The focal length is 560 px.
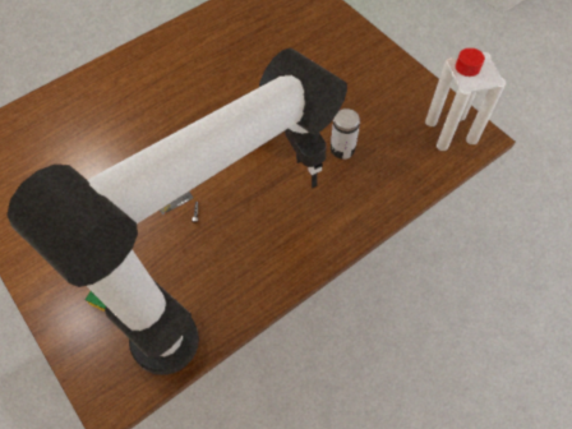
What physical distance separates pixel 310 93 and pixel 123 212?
1.344ft

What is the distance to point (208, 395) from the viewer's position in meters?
2.03

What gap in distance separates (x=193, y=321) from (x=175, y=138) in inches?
20.29

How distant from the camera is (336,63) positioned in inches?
62.82

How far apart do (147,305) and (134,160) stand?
28.1cm

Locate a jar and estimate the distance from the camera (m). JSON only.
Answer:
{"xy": [345, 133], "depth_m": 1.338}

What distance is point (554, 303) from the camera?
220.0 cm

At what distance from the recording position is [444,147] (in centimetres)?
143.4

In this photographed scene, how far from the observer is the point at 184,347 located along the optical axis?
1162 mm

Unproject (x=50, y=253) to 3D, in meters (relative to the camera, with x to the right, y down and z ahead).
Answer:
(-0.280, 0.046, 0.665)

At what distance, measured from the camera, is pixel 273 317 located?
123.0 centimetres

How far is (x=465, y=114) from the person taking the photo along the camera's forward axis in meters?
1.47

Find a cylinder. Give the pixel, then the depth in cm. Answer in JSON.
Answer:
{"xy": [470, 61], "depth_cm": 125.8}

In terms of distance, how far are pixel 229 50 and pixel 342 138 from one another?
1.625 ft

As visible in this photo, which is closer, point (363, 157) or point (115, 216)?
point (115, 216)

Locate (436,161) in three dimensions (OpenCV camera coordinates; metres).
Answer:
(0.377, -0.134, 1.430)

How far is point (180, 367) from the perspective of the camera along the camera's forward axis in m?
1.16

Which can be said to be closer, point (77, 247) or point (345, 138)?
point (77, 247)

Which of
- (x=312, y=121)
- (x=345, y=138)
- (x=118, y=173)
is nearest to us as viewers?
(x=118, y=173)
